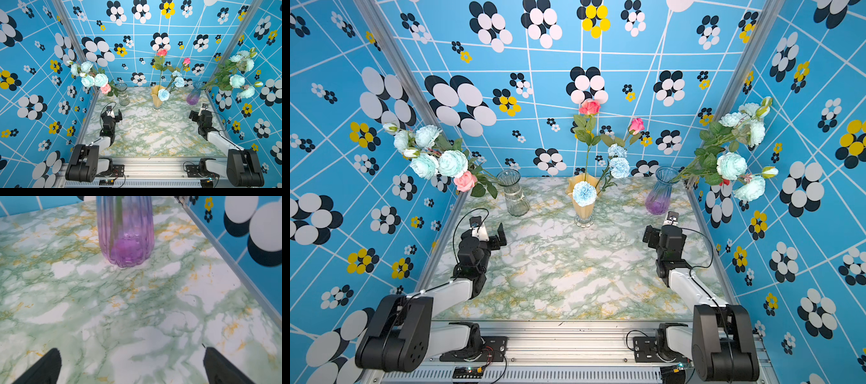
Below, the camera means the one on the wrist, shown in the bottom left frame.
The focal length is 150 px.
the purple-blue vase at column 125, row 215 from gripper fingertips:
0.19 m
